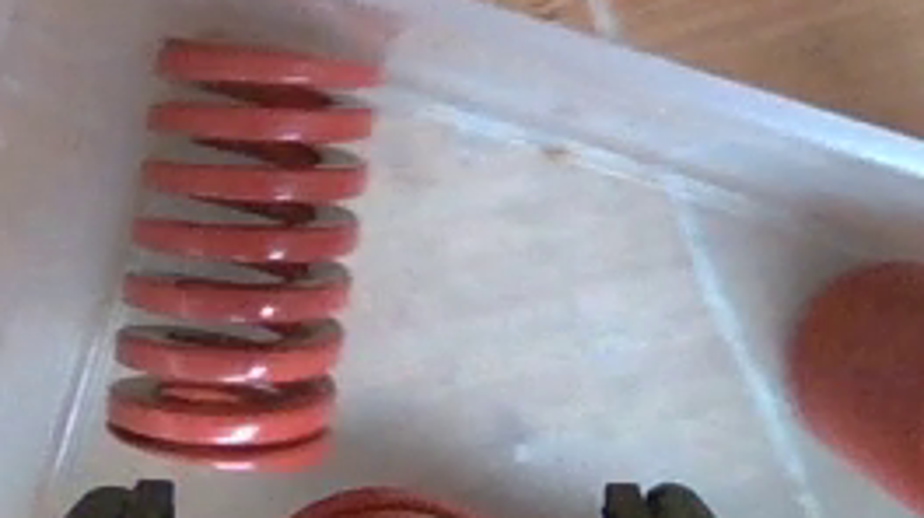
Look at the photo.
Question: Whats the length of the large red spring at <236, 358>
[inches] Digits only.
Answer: 2.0

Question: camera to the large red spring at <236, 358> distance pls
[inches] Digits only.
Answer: 6.5

